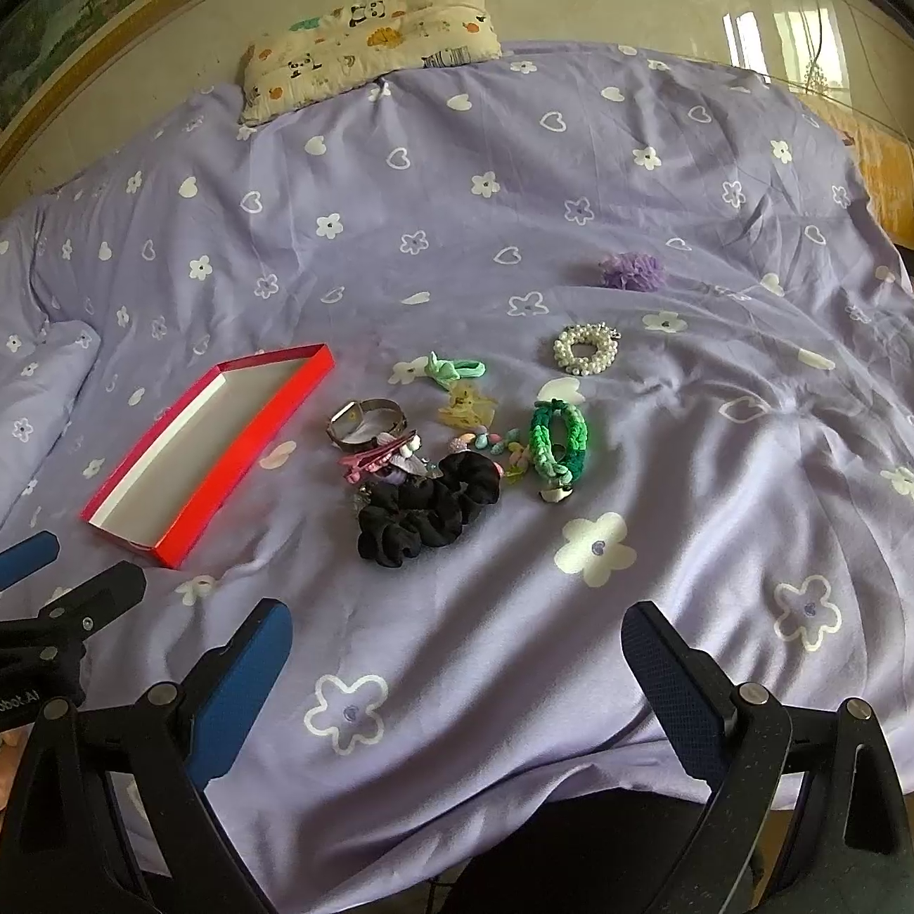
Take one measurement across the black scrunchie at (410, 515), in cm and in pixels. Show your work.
Actual size ≈ 8.1 cm
Edge pixels: (361, 532), (498, 485)
Size in pixels = √((498 − 361)² + (532 − 485)²) = 145 px
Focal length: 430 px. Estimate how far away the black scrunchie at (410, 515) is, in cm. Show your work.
Depth = focal length × actual size / size in pixels = 430 × 8.1 / 145 = 24.0 cm
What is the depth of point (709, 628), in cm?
16.7
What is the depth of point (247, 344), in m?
0.564
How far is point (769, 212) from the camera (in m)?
0.413
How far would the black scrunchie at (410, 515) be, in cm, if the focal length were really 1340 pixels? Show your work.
Depth = focal length × actual size / size in pixels = 1340 × 8.1 / 145 = 74.9 cm
